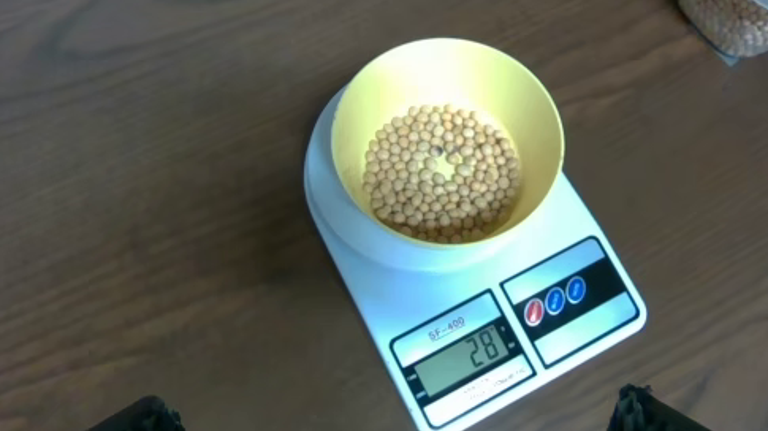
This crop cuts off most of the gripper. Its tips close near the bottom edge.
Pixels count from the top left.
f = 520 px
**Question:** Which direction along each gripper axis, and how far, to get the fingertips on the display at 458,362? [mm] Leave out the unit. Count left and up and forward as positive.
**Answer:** -35, -115, 162

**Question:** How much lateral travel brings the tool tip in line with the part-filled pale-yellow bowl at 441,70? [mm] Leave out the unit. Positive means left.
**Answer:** -26

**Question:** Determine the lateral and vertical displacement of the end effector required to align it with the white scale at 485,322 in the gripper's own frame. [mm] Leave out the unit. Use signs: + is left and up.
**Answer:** -51, -98

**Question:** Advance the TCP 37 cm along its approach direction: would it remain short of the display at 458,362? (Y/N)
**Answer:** N

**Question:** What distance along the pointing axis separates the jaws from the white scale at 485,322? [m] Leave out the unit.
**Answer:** 0.176

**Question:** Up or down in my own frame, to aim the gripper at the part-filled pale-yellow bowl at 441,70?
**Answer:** up

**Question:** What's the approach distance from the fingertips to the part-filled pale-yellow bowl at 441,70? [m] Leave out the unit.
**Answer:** 0.238

